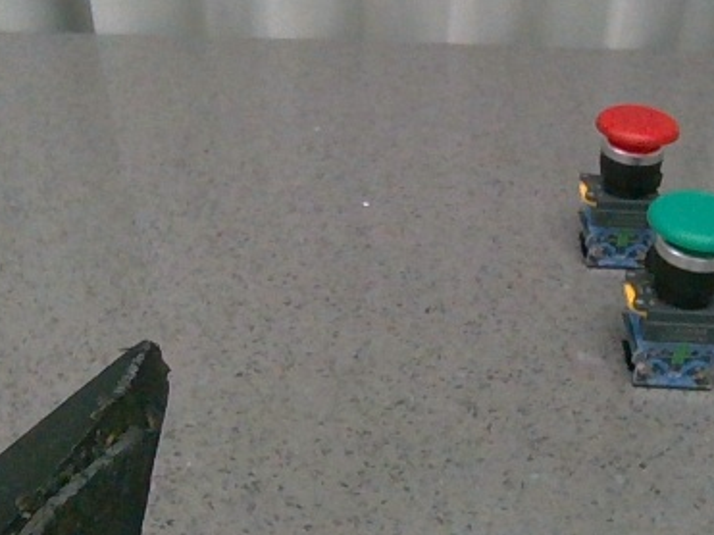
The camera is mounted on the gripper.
1. Which is closer to the hand's fingertips, the green-capped button located at <695, 220> or the red button located at <634, 127>?
The green-capped button
